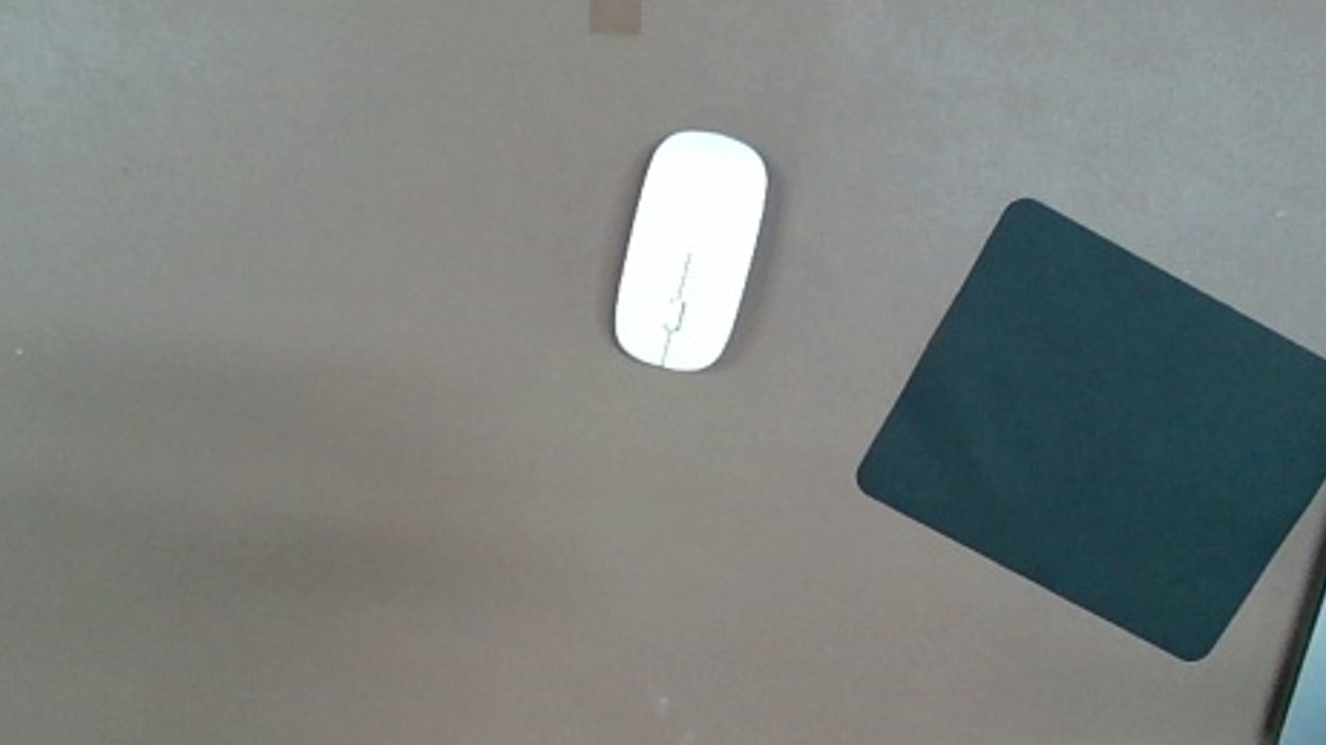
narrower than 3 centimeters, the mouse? Nope.
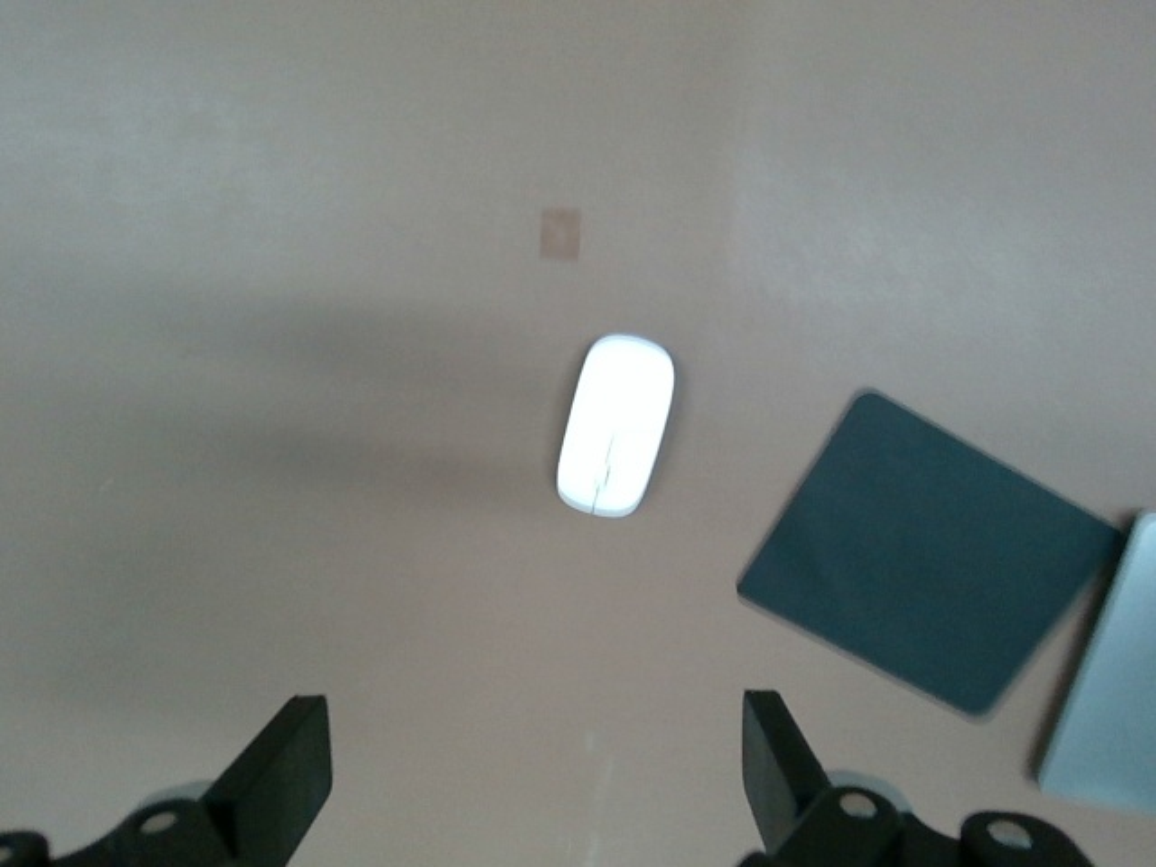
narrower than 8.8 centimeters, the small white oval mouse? Yep.
